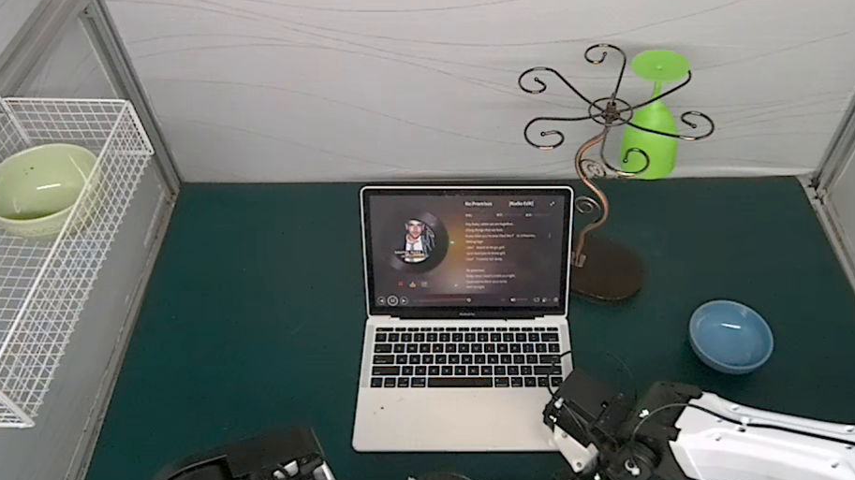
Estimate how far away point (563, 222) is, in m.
0.99
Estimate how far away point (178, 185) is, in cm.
124.9
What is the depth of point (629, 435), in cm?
61.9
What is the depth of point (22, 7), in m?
0.87
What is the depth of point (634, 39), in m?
1.08
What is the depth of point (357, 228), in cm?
100.1
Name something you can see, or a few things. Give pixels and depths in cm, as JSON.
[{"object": "green plastic goblet", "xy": [649, 143], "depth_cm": 97.6}, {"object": "dark metal cup stand", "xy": [611, 271], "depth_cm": 109.9}, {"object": "green bowl", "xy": [30, 190], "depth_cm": 74.6}]
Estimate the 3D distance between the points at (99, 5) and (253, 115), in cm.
27.4
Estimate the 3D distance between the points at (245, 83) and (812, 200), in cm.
100.6
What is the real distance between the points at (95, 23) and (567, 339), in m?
0.82
